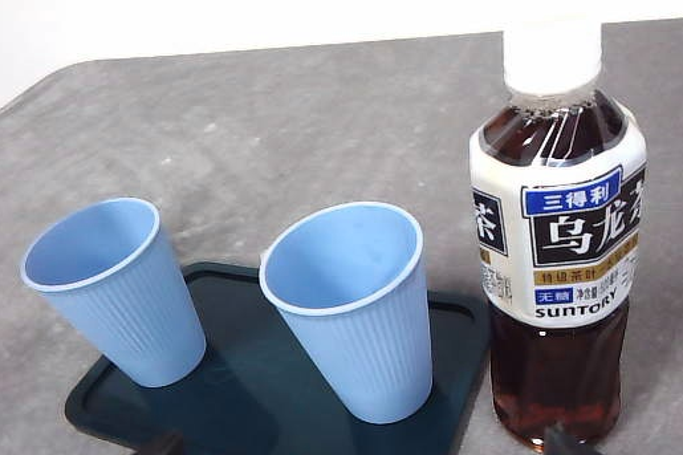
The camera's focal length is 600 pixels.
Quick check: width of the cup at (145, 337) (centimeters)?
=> I'd say 7.4 centimeters.
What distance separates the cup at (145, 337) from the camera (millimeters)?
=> 366 millimeters.
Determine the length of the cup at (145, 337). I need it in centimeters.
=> It's 11.9 centimeters long.
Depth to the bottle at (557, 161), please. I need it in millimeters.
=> Roughly 198 millimeters from the viewpoint.
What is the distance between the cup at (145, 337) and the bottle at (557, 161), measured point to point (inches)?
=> My estimate is 10.5 inches.
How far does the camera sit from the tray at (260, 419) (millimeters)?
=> Depth: 366 millimeters.
